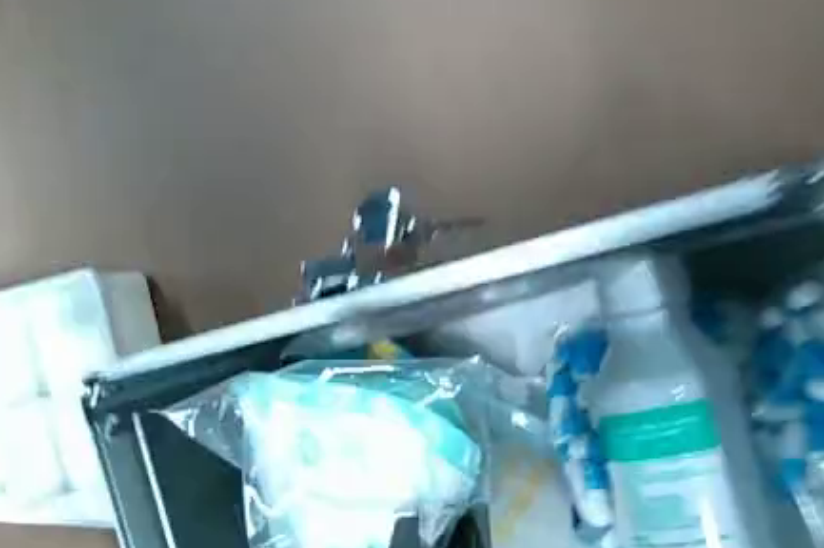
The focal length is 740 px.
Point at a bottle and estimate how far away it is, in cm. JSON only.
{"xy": [665, 406], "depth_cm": 20.9}
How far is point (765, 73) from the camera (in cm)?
23.9
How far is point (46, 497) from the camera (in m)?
0.473
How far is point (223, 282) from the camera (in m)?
0.381
